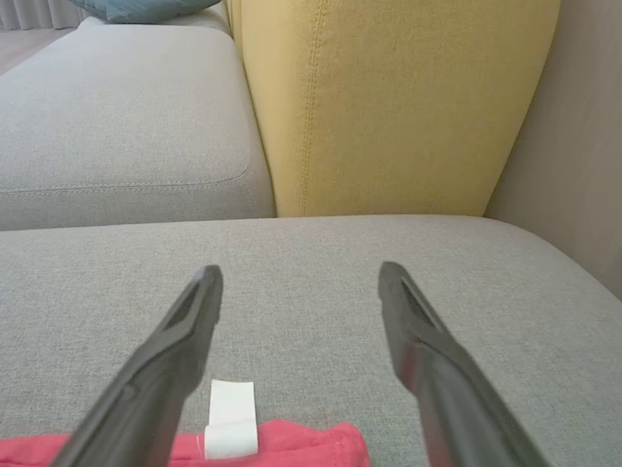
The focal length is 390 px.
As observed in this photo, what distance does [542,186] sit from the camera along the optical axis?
0.510m

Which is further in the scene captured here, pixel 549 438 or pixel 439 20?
pixel 439 20

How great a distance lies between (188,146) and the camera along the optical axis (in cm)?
57.8

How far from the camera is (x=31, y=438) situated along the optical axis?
0.187 m

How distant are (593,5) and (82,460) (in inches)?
22.81

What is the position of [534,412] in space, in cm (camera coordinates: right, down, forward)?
(13.8, 11.1, 24.1)

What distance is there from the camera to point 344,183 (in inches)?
19.89

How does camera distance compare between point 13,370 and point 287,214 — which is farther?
point 287,214

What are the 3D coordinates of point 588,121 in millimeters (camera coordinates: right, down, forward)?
(310, -126, 444)

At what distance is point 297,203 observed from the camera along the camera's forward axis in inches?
21.25

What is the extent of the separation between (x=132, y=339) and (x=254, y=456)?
0.119m

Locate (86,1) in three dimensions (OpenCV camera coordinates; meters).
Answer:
(-0.819, -0.848, 1.382)

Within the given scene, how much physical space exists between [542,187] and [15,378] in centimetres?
57.5

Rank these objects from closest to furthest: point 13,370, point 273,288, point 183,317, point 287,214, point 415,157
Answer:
point 183,317 < point 13,370 < point 273,288 < point 415,157 < point 287,214

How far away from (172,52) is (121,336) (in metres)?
0.947

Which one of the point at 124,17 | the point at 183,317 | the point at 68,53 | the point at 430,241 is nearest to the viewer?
the point at 183,317

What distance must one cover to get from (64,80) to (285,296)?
2.384 feet

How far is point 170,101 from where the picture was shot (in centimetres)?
69.9

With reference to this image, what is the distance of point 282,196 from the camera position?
0.573 metres

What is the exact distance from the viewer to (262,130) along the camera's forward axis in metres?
0.697

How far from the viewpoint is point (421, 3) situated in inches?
15.56

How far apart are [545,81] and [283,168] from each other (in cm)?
34.8

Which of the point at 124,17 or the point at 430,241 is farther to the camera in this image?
the point at 124,17
